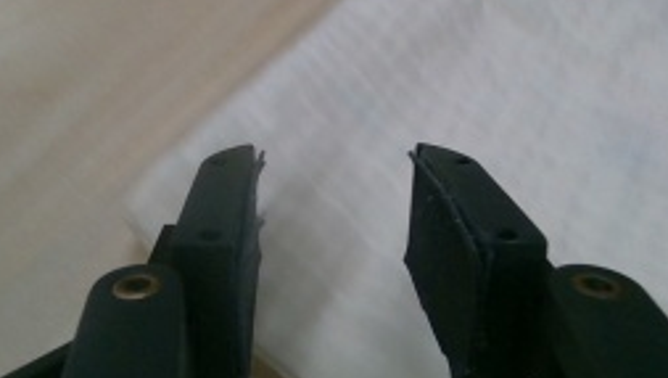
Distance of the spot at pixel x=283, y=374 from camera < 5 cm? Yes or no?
no

